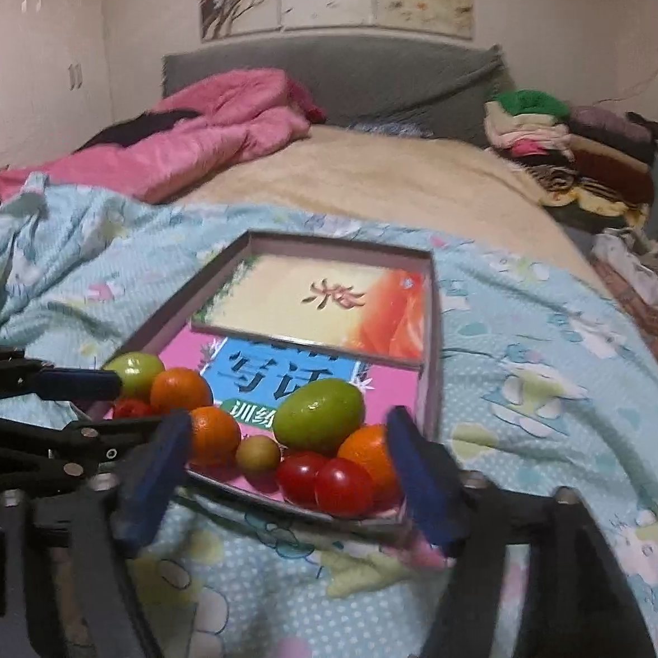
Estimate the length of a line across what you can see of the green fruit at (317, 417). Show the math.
Physical size ≈ 5.0 cm
Edge pixels: (289, 447), (350, 384)
Size in the image = √((350 - 289)² + (447 - 384)²) = 88 px
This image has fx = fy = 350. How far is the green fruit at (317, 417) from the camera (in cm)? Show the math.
Distance from the camera = focal length × physical size / size in the image = 350 × 5.0 / 88 = 19.9 cm
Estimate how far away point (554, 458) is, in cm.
17.3
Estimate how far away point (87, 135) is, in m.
2.06
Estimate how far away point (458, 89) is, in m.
1.40
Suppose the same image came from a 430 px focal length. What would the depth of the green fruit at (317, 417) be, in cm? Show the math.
Distance from the camera = focal length × physical size / size in the image = 430 × 5.0 / 88 = 24.4 cm
